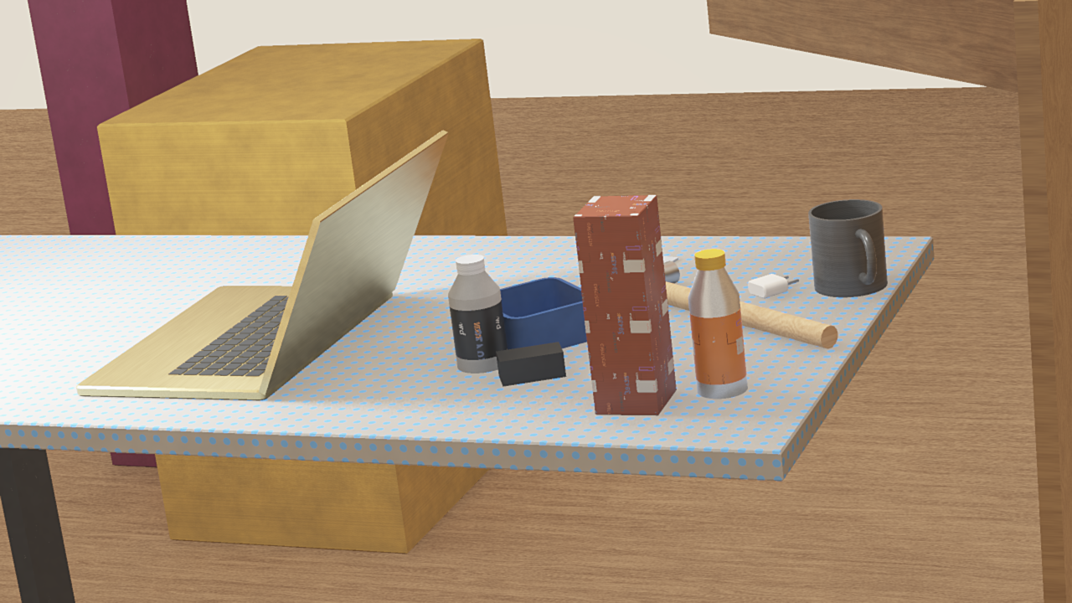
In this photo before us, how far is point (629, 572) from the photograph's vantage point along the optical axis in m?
3.884

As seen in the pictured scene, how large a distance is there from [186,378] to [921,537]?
1751 millimetres

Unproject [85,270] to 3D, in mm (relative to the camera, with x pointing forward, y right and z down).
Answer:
(2995, -583, -40)

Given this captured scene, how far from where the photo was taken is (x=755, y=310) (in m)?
2.464

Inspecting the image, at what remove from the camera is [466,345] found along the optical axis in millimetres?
2439

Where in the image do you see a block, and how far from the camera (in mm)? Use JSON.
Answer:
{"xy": [531, 363], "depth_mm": 2395}

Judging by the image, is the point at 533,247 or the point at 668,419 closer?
the point at 668,419

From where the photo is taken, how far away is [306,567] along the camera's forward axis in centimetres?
405.6

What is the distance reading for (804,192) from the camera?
595.5 centimetres

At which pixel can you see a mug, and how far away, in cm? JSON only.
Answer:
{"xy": [847, 248], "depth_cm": 252.6}

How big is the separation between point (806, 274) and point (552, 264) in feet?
1.070

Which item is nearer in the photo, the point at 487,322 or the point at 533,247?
the point at 487,322

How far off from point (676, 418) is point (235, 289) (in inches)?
29.45

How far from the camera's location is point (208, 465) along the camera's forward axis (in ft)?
13.617

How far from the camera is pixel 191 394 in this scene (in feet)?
8.099

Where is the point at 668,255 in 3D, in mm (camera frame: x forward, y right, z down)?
(2767, 159, -55)

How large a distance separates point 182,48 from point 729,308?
8.097 ft

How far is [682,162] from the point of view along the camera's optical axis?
20.924 feet

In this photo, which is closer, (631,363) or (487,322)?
(631,363)
